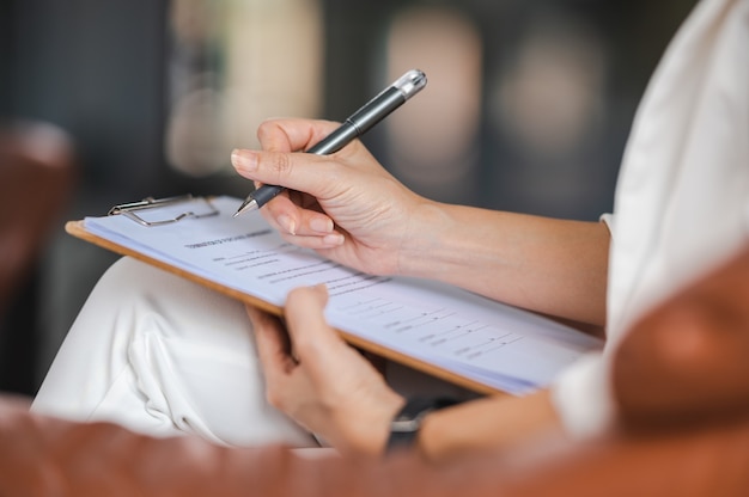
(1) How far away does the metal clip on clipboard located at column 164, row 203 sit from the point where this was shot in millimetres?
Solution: 928 millimetres.
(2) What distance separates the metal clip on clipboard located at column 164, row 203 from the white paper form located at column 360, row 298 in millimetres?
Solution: 158 millimetres.
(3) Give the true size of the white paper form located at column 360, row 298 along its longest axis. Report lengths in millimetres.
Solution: 313 millimetres.
